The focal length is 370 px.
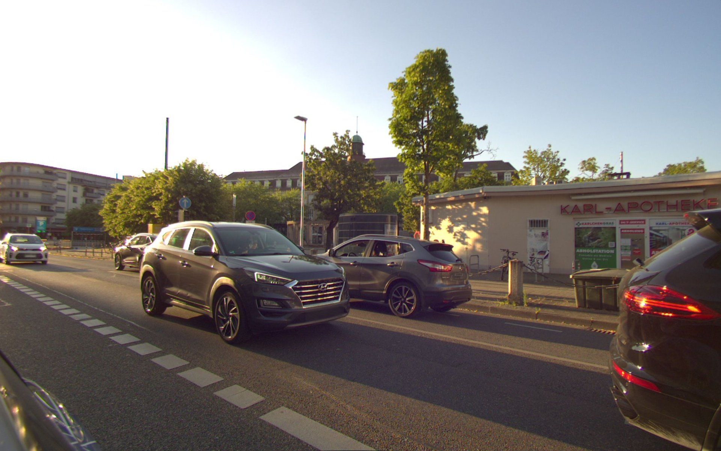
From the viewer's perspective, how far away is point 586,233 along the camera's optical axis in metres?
16.6

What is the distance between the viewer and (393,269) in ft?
24.2

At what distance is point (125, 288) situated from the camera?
9.94 m

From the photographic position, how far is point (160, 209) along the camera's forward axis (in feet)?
92.3

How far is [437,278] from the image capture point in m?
6.82

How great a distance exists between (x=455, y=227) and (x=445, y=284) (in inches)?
554

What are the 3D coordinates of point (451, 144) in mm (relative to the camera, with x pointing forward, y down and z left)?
(11693, -2410, -3014)

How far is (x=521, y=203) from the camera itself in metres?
17.9

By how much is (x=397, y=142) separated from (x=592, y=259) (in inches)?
442

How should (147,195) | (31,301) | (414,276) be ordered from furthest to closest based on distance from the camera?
(147,195)
(31,301)
(414,276)

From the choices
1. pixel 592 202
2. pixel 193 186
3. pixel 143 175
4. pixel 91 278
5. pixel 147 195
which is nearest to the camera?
pixel 91 278

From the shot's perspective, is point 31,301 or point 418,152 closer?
point 31,301

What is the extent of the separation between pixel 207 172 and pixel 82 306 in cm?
2424

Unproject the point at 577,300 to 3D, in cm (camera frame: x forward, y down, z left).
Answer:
(925, 184, -551)

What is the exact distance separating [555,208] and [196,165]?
25548mm

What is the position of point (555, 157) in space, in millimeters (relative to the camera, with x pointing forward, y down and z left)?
(32901, -5720, -17592)

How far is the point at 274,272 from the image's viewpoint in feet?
15.8

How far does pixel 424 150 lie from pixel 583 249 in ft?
31.3

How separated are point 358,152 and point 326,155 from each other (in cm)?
214

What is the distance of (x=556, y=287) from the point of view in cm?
1186

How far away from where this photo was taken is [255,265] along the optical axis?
194 inches

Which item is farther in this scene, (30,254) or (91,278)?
(30,254)

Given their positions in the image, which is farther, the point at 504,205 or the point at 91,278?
the point at 504,205
